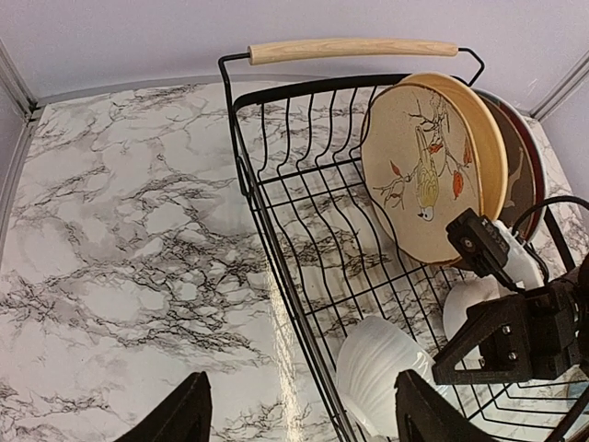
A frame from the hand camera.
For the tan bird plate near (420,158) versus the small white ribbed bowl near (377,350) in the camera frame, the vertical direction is up.
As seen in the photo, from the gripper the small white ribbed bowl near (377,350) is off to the right.
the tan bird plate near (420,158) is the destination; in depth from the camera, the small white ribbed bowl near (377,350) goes farther
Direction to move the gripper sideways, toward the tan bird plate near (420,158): right.
